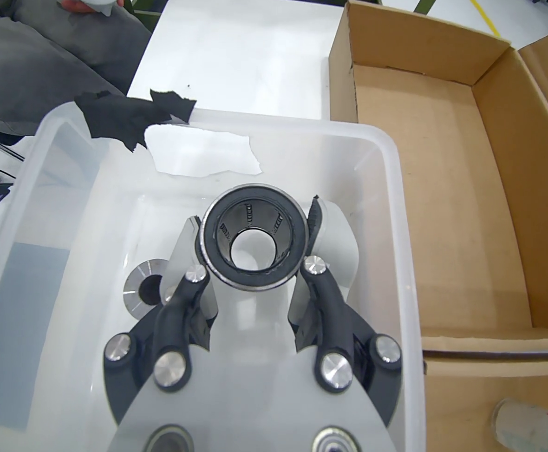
Prompt: From where this photo was taken, how far away is the spot at pixel 493,167 (centimeters)?
Response: I'd say 24.8 cm.

Prompt: From where this photo was taken, how far away is the spot at pixel 188,299 (centimeters)?
Response: I'd say 7.9 cm.

Prompt: From where this photo was taken, how far away is the spot at pixel 259,193 (centimeters)?
Response: I'd say 11.1 cm.

Prompt: From where this photo was taken, how far away is the spot at pixel 460,201 (centimeters)?
Response: I'd say 23.0 cm.

Prompt: From where this photo was taken, how far away is the spot at pixel 55,118 (centimeters)?
Response: I'd say 10.8 cm.

Prompt: From where this photo was taken, how far away is the spot at pixel 114,345 (centimeters)?
Response: I'd say 6.7 cm.

Prompt: What depth would a depth sensor at the camera report for the spot at pixel 424,173 (centimeters)?
Response: Maybe 23.5 cm.

Prompt: Estimate the distance that separates the spot at pixel 460,201 and the spot at pixel 55,118. [centimeters]
Response: Just about 34.0 cm.

